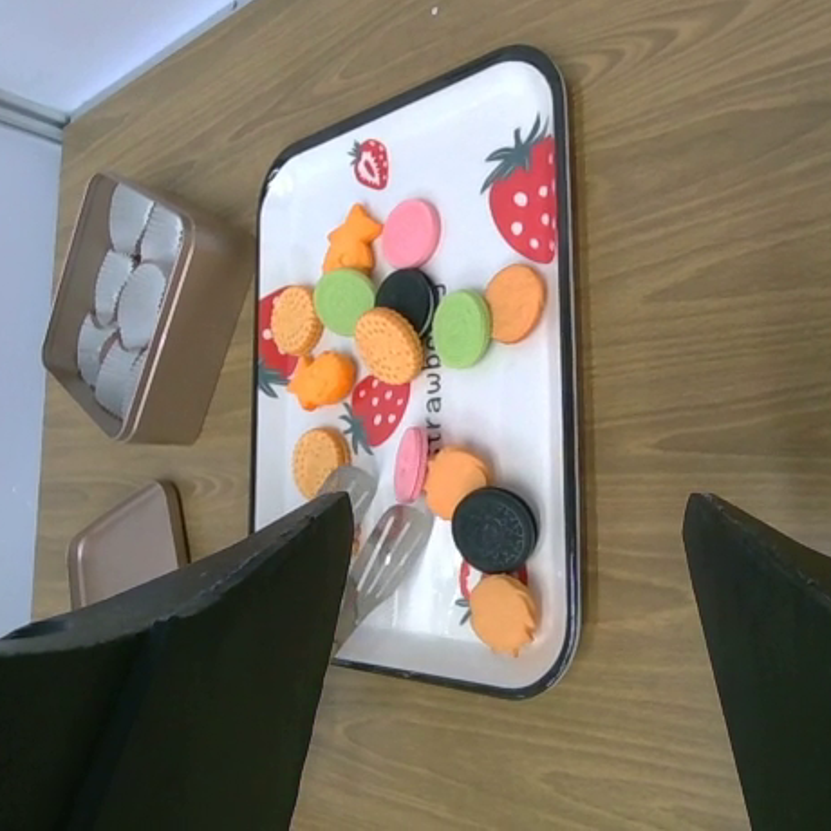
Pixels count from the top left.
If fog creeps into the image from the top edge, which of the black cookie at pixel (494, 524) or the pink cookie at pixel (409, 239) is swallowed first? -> The pink cookie.
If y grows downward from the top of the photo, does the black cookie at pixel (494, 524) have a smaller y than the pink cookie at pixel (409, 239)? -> No.
